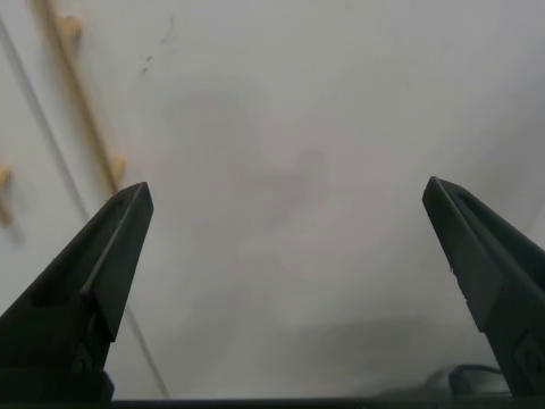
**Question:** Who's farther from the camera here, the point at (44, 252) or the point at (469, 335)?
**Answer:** The point at (469, 335)

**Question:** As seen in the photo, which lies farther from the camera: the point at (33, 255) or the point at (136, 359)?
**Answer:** The point at (136, 359)

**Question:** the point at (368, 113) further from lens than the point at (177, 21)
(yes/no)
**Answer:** Yes

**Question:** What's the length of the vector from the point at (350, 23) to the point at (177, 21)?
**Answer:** 3.7 in

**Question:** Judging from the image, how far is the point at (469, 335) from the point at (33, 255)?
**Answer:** 21.2 in

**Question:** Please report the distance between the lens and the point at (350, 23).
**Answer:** 8.1 in

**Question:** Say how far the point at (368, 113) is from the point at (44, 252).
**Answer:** 10.6 in

